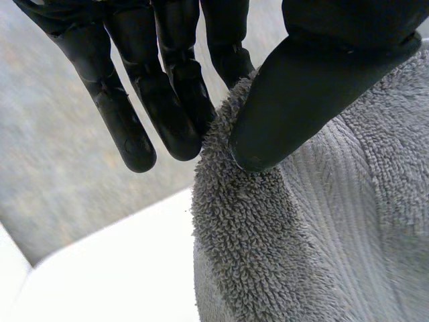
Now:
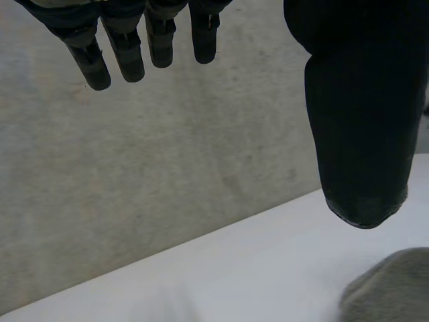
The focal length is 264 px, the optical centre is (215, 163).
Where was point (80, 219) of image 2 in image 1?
[106, 166]
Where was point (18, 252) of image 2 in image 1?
[55, 199]
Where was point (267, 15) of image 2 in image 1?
out of view
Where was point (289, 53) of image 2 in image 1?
out of view
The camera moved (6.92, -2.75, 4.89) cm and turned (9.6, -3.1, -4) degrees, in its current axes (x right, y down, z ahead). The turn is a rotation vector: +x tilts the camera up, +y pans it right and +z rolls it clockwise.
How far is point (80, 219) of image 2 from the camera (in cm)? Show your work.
Same point in image 1: (106, 166)
Lens distortion: small
Corrected for the turn = (106, 166) rotated by (-9.6, 3.1, 4) degrees = (120, 203)
Parallax in x = 120 - 80 = 40 px
Pixels from centre = 120 - 215 = -95 px
Depth = (focal length × move right - pixels from centre × move ahead) / parallax = (264 × 6.92 - (-95) × 4.89) / 40 = (1826.88 - (-464.55)) / 40 = 2291.43 / 40 = 57.3 cm
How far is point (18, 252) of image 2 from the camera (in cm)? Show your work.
Same point in image 1: (55, 199)
Lens distortion: small
Corrected for the turn = (55, 199) rotated by (-9.6, 3.1, 4) degrees = (65, 233)
Parallax in x = 65 - 18 = 47 px
Pixels from centre = 65 - 215 = -150 px
Depth = (focal length × move right - pixels from centre × move ahead) / parallax = (264 × 6.92 - (-150) × 4.89) / 47 = (1826.88 - (-733.5)) / 47 = 2560.38 / 47 = 54.5 cm
